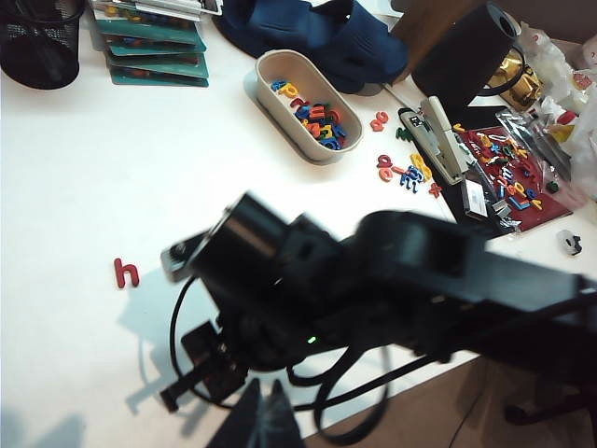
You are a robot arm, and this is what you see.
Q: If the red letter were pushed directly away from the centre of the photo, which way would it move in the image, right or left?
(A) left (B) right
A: A
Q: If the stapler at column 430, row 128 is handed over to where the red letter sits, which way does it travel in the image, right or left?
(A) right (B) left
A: B
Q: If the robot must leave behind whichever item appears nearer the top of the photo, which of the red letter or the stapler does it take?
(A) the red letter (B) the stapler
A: A
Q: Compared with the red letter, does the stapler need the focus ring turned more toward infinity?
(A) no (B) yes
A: B
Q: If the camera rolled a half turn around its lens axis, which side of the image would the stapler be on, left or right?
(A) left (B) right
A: A
